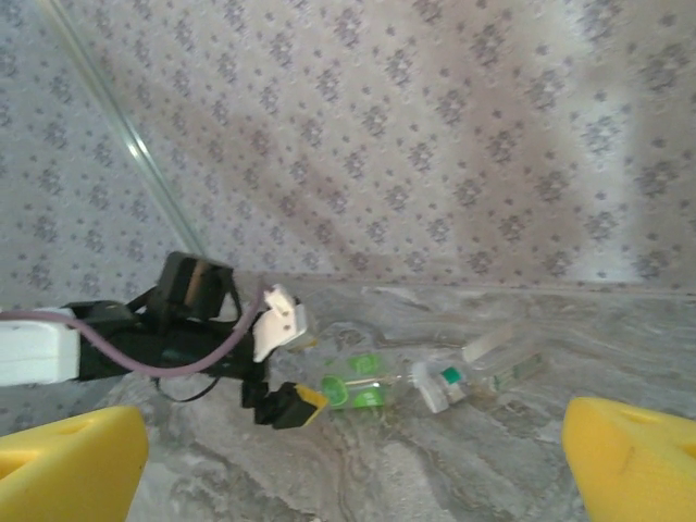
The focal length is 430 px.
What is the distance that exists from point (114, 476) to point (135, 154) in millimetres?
933

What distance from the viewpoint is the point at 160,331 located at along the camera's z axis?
42.7 centimetres

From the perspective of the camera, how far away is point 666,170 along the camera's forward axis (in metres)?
0.500

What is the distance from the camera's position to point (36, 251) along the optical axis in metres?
0.746

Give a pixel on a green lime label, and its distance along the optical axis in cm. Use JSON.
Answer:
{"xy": [370, 392], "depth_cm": 54.3}

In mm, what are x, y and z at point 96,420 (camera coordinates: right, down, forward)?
(-49, 31, 82)

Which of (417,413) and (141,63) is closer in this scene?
(417,413)

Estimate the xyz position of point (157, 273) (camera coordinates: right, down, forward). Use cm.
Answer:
(-43.0, 2.7, 94.7)

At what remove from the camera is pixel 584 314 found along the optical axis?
1.918ft

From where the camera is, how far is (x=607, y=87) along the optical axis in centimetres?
47.7

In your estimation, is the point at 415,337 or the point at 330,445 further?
the point at 415,337

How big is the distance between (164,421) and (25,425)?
0.917ft

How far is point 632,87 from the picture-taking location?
46.7 cm

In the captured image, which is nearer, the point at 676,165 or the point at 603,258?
the point at 676,165

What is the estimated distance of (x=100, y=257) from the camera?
84.0 centimetres

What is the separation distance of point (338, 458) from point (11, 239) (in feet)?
2.153

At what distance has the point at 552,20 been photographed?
463 mm

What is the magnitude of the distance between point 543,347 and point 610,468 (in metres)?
0.531
